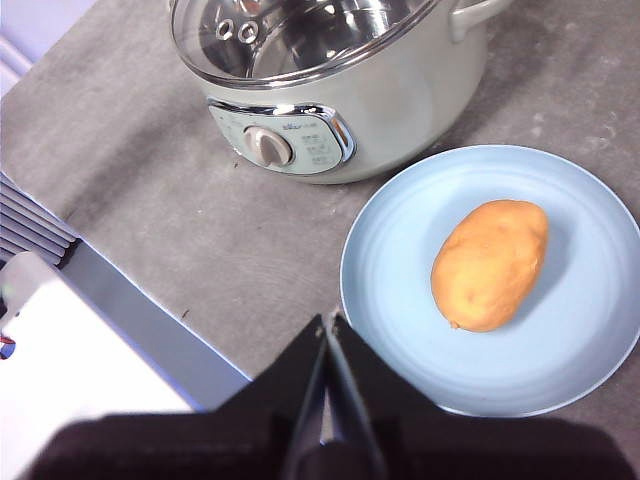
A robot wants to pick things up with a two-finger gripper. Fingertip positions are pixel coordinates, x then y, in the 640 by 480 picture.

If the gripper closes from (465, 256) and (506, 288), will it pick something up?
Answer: No

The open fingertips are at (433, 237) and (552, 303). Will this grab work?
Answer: Yes

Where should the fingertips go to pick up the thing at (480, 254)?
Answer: [[440, 236], [545, 303]]

